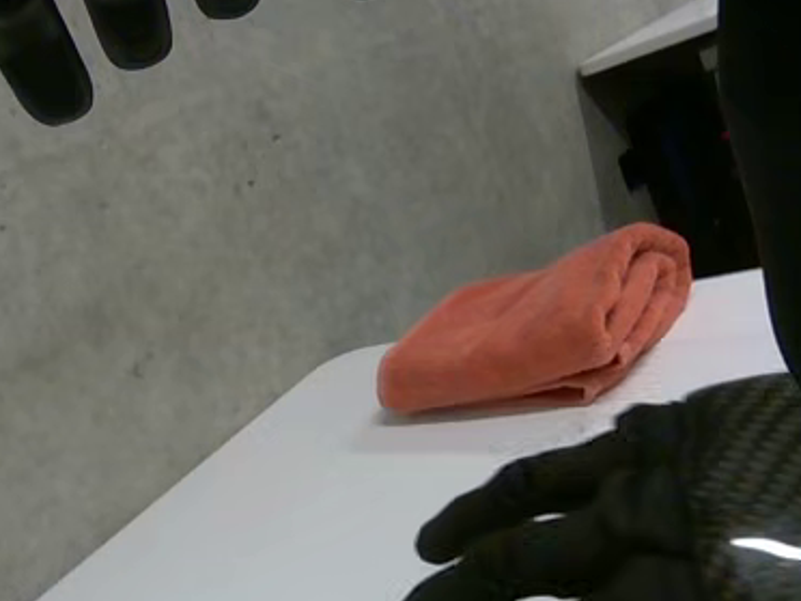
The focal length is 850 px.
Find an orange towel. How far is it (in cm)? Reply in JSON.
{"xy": [554, 334], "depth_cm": 56.0}
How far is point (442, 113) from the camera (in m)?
1.24
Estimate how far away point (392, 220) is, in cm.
109.6
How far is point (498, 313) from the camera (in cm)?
65.5
